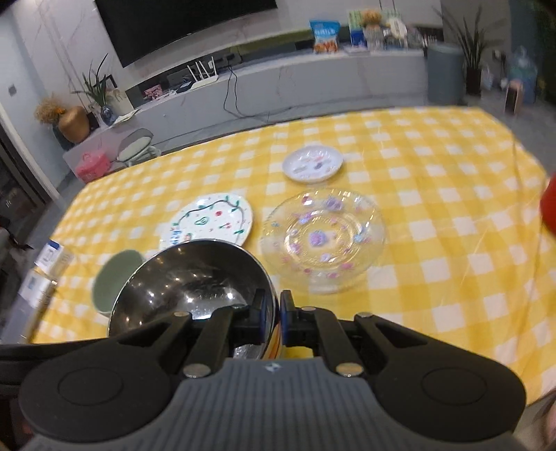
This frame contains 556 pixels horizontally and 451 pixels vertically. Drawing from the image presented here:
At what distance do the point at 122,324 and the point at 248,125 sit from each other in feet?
5.071

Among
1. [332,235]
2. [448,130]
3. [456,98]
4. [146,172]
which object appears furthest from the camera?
[456,98]

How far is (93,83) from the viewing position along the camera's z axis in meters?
1.487

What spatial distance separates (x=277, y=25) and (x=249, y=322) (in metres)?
1.857

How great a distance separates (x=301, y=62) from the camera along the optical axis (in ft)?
4.320

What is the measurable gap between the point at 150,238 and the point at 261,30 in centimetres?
166.1

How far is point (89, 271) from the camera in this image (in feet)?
1.256

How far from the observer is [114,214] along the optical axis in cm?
48.1

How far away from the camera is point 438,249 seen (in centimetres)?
25.4

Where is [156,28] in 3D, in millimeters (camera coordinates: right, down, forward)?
(-798, -1394, 1207)

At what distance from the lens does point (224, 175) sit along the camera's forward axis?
17.87 inches

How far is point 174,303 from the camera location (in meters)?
0.185

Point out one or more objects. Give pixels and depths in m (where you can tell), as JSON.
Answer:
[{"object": "low stool", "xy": [136, 146], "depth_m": 1.344}, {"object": "clear glass plate", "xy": [323, 236]}, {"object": "steel bowl", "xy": [195, 278], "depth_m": 0.190}]

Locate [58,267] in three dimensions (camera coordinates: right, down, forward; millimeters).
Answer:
(-449, 69, 400)

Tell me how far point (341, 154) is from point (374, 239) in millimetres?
170

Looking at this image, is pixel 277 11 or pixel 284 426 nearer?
pixel 284 426

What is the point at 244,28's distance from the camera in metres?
1.330

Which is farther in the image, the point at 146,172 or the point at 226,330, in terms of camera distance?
the point at 146,172
